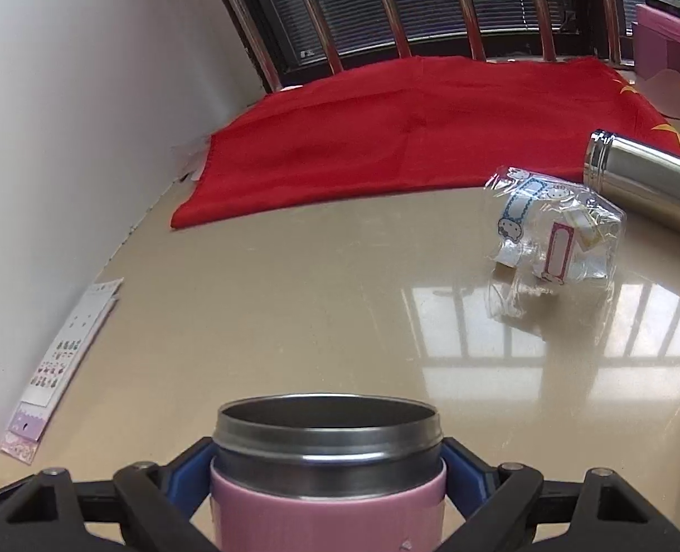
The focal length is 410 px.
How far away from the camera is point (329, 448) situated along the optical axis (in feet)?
0.290

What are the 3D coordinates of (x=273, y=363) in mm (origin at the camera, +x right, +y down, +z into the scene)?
(-47, 62, 290)

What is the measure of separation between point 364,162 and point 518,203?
0.801ft

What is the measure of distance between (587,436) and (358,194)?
31.4 cm

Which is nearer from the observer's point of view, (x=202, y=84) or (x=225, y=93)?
(x=202, y=84)

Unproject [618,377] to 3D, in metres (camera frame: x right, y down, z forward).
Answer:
(0.164, 0.052, 0.198)

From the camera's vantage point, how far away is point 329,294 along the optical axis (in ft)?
1.066

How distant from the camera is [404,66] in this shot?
59.5 centimetres

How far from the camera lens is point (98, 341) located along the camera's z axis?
1.289 feet

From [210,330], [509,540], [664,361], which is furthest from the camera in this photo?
[210,330]

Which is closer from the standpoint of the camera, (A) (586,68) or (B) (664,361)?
(B) (664,361)

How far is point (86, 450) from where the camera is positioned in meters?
0.283

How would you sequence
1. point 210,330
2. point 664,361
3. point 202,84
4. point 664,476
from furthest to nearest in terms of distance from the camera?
1. point 202,84
2. point 210,330
3. point 664,361
4. point 664,476

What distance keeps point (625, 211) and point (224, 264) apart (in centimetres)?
37.7

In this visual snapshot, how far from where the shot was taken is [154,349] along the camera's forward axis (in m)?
0.347

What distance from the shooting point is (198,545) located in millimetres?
55

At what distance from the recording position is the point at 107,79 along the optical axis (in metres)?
0.527

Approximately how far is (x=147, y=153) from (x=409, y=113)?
1.376 feet

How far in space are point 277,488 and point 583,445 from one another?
175mm

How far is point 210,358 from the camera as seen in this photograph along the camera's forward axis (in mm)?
315

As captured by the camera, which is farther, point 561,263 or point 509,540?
point 561,263

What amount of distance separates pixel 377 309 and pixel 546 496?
222 millimetres

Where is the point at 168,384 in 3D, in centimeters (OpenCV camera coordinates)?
(-13.9, 8.5, 30.8)
